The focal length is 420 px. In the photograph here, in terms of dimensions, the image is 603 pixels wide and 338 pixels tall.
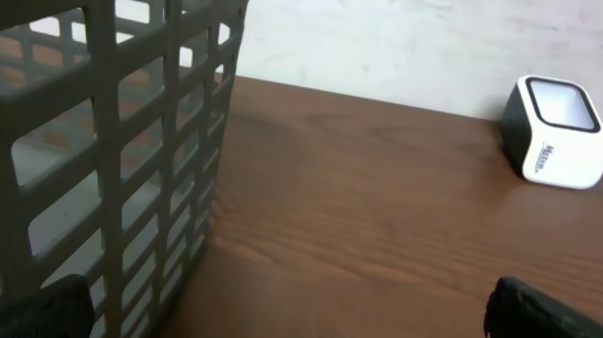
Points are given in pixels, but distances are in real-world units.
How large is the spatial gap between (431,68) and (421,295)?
35.4 centimetres

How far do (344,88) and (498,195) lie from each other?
0.840 feet

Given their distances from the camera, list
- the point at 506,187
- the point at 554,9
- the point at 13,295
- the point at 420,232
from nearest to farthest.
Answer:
the point at 13,295
the point at 420,232
the point at 506,187
the point at 554,9

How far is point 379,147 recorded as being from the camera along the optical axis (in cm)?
49.1

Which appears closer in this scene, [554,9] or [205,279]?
[205,279]

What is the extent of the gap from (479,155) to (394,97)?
0.485ft

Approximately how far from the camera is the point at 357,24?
55.1 centimetres

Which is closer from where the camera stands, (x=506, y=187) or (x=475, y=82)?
(x=506, y=187)

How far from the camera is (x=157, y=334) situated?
0.853 feet

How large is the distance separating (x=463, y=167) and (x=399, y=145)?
0.249ft

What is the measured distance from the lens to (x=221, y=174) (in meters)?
0.405

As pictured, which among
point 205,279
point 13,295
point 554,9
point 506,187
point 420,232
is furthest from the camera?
point 554,9

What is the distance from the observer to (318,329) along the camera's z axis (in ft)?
0.921

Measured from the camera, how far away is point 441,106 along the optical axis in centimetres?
59.9

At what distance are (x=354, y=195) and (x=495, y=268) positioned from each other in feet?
0.445

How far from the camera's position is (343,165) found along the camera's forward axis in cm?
44.8

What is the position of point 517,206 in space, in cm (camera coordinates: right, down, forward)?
(22.0, 3.8, 43.3)

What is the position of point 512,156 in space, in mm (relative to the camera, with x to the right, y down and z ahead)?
(252, -15, 505)

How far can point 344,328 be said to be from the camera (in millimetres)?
285

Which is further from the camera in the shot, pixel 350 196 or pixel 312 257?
pixel 350 196

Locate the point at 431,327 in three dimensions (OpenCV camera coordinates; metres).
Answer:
(0.091, 0.110, 0.297)

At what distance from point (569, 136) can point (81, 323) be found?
492mm

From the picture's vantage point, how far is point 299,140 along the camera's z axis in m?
0.479
